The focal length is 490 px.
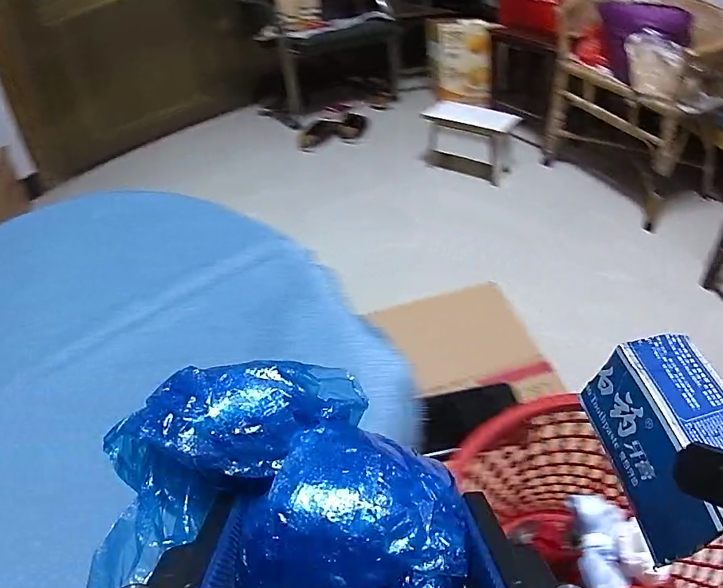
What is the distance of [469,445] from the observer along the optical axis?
30.5cm

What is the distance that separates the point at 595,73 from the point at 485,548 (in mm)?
1729

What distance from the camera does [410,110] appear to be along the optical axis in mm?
2277

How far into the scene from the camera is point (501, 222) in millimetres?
1499

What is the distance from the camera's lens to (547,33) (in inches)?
62.27

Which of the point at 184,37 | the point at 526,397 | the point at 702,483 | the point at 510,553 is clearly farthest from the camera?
the point at 184,37

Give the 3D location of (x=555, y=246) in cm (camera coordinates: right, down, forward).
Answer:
(57.7, -15.6, 139.0)

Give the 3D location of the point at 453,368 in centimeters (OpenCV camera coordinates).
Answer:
(10.2, 8.1, 53.2)

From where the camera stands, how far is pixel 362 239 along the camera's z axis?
1489 millimetres

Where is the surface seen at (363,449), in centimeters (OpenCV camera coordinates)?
(0.0, 3.6, 11.0)

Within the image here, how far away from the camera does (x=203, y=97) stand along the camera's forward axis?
2.465 m

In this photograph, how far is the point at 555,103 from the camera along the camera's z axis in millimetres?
1602

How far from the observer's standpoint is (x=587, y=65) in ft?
4.794

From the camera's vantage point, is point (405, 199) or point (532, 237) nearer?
point (532, 237)

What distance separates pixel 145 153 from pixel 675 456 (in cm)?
262.7

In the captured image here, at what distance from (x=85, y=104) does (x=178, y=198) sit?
2192 millimetres

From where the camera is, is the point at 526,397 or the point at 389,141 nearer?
the point at 526,397

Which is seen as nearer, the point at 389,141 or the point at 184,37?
the point at 389,141

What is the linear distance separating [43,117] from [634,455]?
2.695m

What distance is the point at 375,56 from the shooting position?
2.463m

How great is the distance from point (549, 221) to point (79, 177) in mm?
2265

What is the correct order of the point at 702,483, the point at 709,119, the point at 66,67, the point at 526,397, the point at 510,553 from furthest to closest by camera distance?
the point at 66,67, the point at 709,119, the point at 526,397, the point at 702,483, the point at 510,553

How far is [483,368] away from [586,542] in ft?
0.809
